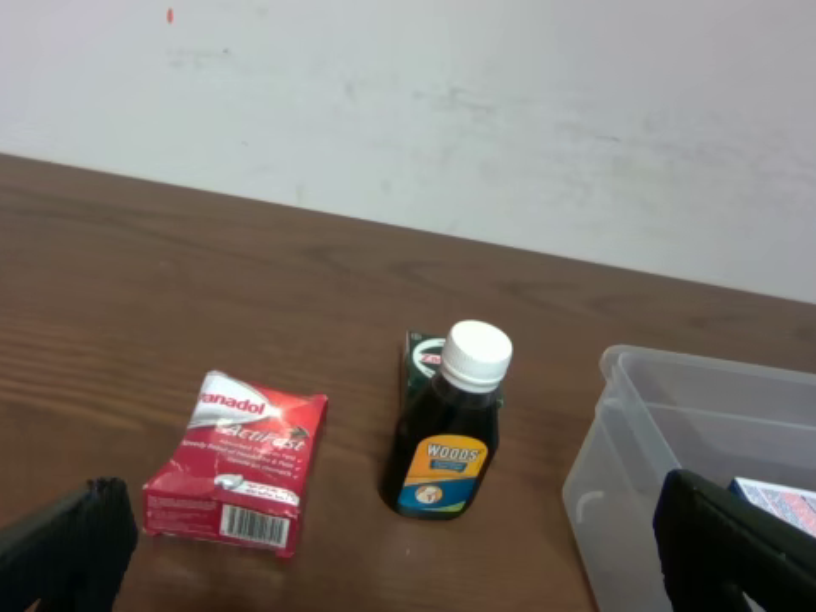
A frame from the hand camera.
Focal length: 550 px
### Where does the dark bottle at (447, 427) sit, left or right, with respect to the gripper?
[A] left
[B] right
B

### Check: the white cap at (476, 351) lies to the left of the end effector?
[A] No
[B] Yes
A

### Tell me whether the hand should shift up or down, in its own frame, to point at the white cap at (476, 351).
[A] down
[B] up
A

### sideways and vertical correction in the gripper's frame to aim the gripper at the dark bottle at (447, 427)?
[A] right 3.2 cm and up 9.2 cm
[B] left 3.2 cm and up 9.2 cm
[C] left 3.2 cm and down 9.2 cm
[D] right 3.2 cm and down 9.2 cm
D

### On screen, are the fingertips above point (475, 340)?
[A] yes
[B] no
B

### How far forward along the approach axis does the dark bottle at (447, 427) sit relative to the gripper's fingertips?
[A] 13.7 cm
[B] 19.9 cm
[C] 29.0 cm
A

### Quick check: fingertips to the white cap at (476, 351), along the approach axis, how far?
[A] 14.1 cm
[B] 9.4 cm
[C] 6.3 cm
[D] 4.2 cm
A

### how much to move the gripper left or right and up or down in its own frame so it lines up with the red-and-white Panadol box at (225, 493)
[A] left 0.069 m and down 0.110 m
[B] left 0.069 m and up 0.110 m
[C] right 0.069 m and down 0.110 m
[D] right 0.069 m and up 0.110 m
A

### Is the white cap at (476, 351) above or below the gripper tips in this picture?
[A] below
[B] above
B

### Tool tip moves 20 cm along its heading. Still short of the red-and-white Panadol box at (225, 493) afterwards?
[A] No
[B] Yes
A

